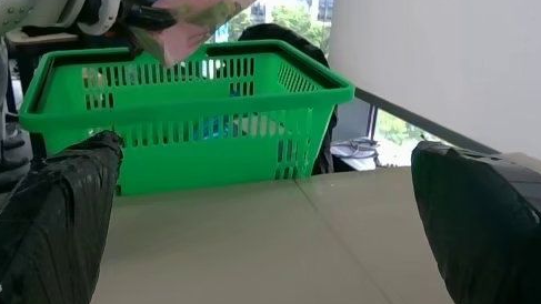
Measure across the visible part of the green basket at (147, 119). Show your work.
True size ≈ 35.1 cm
Edges: (25, 126), (332, 110)
Apparent size = √((332 - 25)² + (126 - 110)²) = 307 px
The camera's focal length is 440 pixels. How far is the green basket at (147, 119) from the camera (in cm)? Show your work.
Depth = focal length · true size / apparent size = 440 · 35.1 / 307 = 50.3 cm
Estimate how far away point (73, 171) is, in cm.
7.6
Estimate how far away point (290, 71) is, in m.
0.680
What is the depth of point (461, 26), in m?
0.842
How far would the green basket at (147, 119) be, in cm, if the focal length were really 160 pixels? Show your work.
Depth = focal length · true size / apparent size = 160 · 35.1 / 307 = 18.3 cm
